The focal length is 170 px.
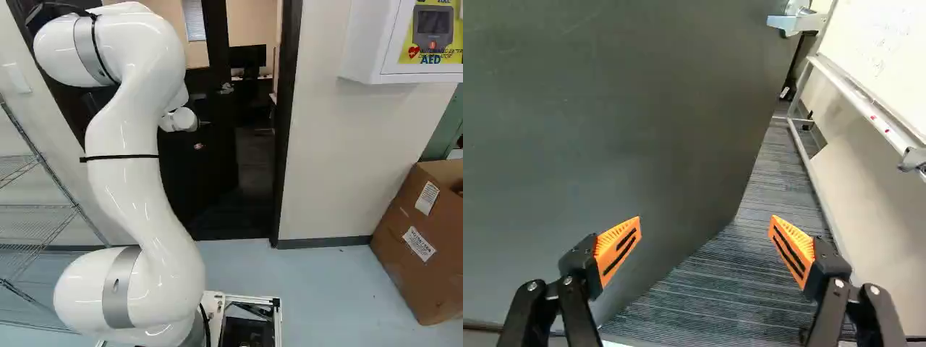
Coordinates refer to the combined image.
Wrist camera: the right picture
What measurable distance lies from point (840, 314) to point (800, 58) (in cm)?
316.3

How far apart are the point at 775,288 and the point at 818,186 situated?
31.19 inches

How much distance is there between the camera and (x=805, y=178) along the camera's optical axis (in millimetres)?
1418

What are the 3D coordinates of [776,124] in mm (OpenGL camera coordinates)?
(863, 654, -1962)

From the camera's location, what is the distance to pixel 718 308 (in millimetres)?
836

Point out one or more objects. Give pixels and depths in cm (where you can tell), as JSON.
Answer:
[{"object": "metal handle", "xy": [799, 20], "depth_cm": 32.1}, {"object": "door panel", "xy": [608, 108]}, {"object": "whiteboard", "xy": [890, 58], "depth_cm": 74.6}]

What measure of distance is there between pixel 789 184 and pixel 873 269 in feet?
2.314

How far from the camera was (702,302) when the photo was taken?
0.849 metres

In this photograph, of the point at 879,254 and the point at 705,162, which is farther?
the point at 879,254

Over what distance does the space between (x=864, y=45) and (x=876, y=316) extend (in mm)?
1410

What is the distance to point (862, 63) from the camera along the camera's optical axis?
0.911m

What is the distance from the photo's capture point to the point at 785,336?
30.43 inches

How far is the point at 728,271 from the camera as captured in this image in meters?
0.944

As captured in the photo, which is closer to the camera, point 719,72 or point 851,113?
point 719,72

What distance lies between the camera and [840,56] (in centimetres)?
110.8

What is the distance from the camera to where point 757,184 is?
1.358 meters

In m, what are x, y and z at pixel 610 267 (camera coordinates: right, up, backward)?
(-0.071, -0.068, -0.136)

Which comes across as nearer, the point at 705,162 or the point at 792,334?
the point at 705,162
